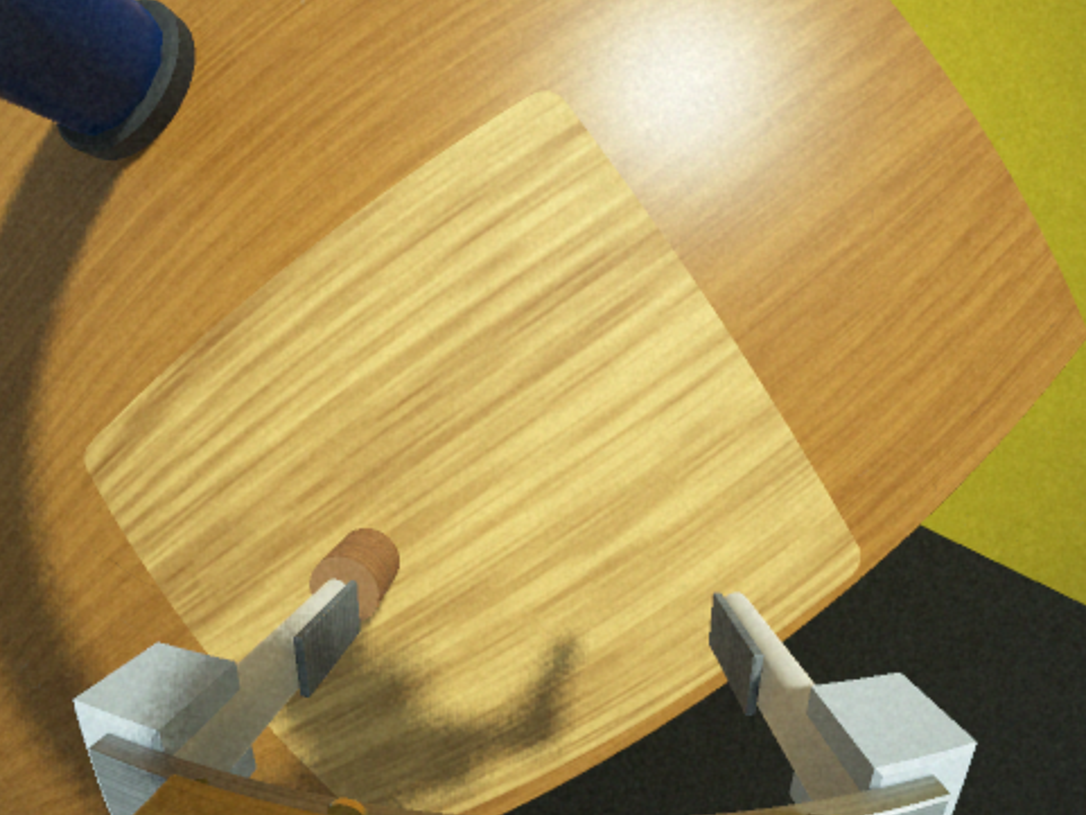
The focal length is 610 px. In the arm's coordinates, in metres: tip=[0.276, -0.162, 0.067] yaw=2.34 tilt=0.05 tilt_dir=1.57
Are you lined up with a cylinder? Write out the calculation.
Cylinder: at (362, 563)
Spot straight below the gripper: (536, 496)
Offset right in the image ≈ -0.070 m
Offset up in the image ≈ -0.022 m
Image right, in the arm's axes = (cos(yaw), sin(yaw)) = (cos(2.34), sin(2.34)) = (-0.696, 0.718)
Image up, in the arm's axes = (-sin(yaw), cos(yaw)) = (-0.718, -0.696)
Move = offset right * image right + offset up * image up = -0.070 * (-0.696, 0.718) + (-0.022) * (-0.718, -0.696) = (0.065, -0.035) m
New position = tip + move = (0.276, -0.162) + (0.065, -0.035) = (0.341, -0.197) m
Length of the move = sqrt(0.065^2 + (-0.035)^2) = 0.074 m
Lined up (within 0.02 m)? 0.074 >= 0.02, so no
